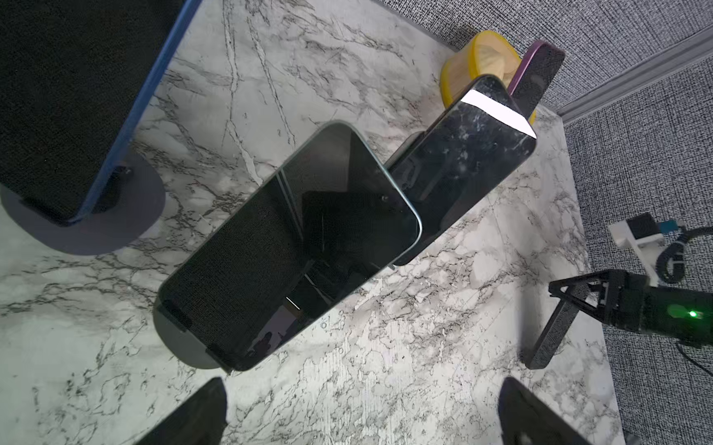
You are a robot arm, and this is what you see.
Input: please estimate depth for the point at [164, 368]
[1] 33.6 centimetres
[2] 19.8 centimetres
[3] 11.7 centimetres
[4] 6.9 centimetres
Output: 2
Input: Distance from camera: which is greater, the point at [629, 336] or the point at [357, 133]?
[1] the point at [629, 336]
[2] the point at [357, 133]
Output: 1
Input: Find the distance between the point at [119, 52] and the camera.
[1] 22.3 centimetres
[2] 11.9 centimetres
Output: 2
Input: Can you tell me whether the point at [577, 253] or the point at [241, 50] is closer to the camera?
[1] the point at [577, 253]
[2] the point at [241, 50]
Output: 2
Input: Work out how far the point at [413, 319] is from the camera's viewpoint.
[1] 16.0 centimetres
[2] 32.3 centimetres
[3] 132.4 centimetres
[4] 65.4 centimetres
Output: 2
